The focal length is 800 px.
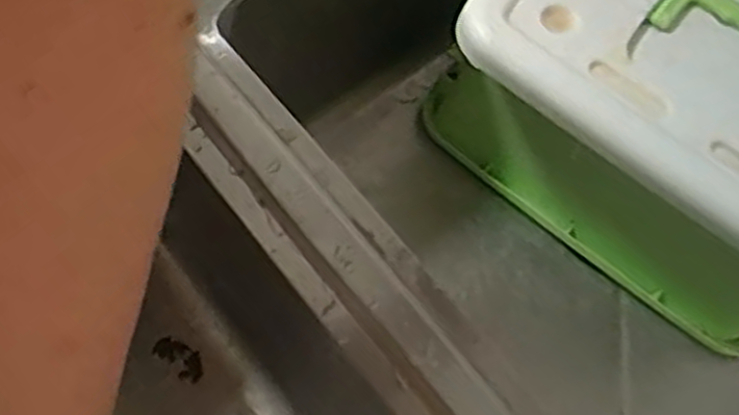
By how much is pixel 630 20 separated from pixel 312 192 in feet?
0.81

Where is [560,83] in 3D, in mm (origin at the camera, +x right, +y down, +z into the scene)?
(107, -72, 470)

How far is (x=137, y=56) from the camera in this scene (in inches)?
8.86

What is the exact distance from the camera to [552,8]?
48.7 cm

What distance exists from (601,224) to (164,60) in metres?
0.40

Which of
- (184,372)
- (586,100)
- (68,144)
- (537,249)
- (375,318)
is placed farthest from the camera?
(537,249)

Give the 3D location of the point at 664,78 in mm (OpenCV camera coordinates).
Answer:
(167, -76, 482)

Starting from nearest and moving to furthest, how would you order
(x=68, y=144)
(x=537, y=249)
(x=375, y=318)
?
(x=68, y=144) < (x=375, y=318) < (x=537, y=249)

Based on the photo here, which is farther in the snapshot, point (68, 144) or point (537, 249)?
point (537, 249)

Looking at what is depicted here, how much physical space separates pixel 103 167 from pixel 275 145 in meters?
0.15

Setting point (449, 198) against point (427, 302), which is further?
point (449, 198)

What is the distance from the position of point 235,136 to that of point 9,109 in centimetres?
16.6

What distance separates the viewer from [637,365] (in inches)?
23.43

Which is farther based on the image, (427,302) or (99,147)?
(427,302)

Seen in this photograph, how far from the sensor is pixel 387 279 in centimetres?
35.6

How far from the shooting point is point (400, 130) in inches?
24.85

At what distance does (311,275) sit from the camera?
1.159 ft

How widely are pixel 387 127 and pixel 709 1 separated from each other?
23.9cm

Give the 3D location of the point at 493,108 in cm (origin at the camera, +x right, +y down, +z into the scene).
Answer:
(8.4, -7.0, 56.3)

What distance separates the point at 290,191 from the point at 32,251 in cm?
16.2

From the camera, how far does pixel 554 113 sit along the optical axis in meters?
0.47

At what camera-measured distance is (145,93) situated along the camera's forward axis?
232mm

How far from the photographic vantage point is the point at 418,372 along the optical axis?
341mm
